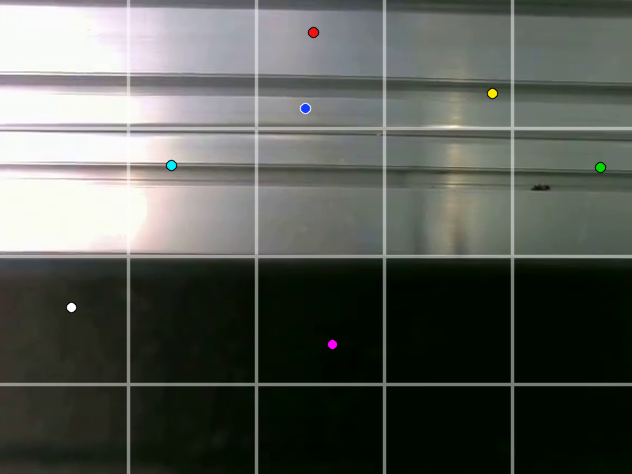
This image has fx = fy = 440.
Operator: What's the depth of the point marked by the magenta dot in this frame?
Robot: 12.8cm.
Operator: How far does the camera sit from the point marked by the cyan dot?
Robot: 19.7cm.
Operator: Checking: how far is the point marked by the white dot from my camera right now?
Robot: 15.1cm.
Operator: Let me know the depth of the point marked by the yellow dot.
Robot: 20.1cm.
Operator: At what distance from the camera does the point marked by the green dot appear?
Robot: 20.4cm.
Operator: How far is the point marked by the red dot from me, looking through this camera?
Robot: 19.5cm.
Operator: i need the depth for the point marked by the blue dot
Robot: 19.7cm.
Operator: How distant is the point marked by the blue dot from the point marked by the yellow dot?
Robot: 8.5cm.
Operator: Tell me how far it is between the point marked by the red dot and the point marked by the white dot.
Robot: 15.1cm.
